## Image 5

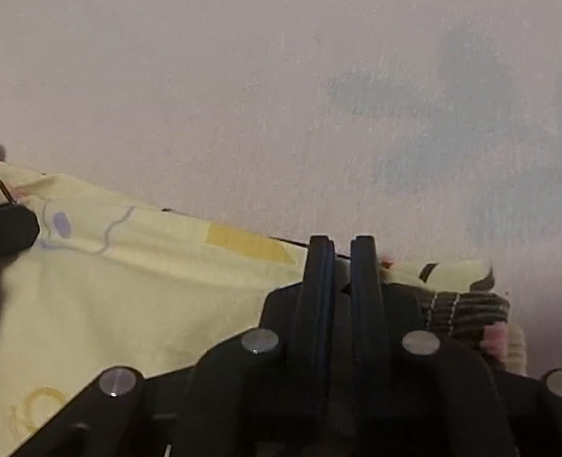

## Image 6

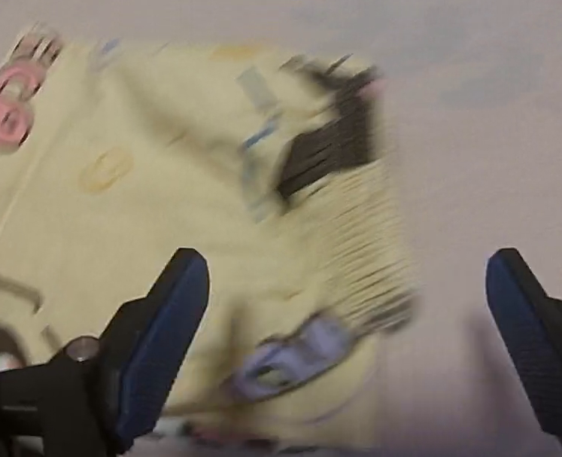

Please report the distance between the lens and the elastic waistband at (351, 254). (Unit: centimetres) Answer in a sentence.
I'd say 17.5 centimetres.
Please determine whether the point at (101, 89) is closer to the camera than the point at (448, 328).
No.
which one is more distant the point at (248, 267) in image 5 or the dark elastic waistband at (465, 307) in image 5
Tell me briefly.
Probably the point at (248, 267) in image 5.
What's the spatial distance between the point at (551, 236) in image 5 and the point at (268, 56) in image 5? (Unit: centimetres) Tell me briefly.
~12.6 centimetres
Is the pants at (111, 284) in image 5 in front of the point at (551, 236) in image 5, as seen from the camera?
No.
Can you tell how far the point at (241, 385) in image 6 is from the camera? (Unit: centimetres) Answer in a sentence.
The depth is 15.8 centimetres.
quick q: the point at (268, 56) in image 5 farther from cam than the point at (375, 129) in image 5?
Yes.
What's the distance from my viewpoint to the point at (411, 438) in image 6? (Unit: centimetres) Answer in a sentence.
That's 14.5 centimetres.
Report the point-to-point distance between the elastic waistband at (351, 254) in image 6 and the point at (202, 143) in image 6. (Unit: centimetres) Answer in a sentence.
It's about 9.2 centimetres.
